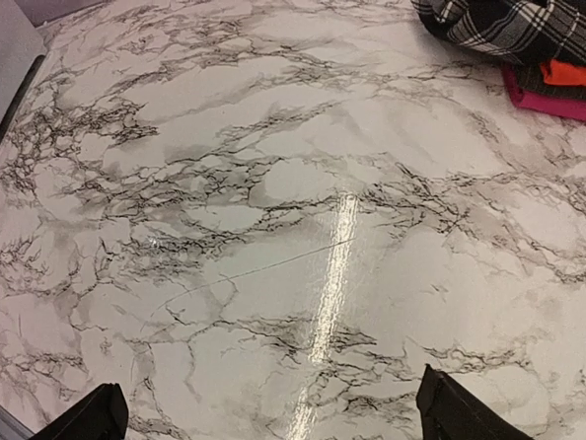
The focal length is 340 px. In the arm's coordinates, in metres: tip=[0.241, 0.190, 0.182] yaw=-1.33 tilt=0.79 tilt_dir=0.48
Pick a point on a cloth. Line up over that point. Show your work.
Cloth: at (519, 32)
Where the gripper would land: (315, 363)
Error right in the image ≈ 0.200 m
Error up in the image ≈ 0.230 m
Image right, in the arm's axes = (cos(yaw), sin(yaw)) = (cos(-1.33), sin(-1.33)) = (0.238, -0.971)
Image up, in the arm's axes = (-sin(yaw), cos(yaw)) = (0.971, 0.238)
Move = error right × image right + error up × image up = 0.200 × (0.238, -0.971) + 0.230 × (0.971, 0.238) = (0.271, -0.139) m
Goal = tip + move = (0.241, 0.190) + (0.271, -0.139) = (0.512, 0.051) m
Distance to move = √(0.271² + (-0.139)²) = 0.305 m
Lined up to begin with (within 0.02 m)? 0.305 ≥ 0.02, so no
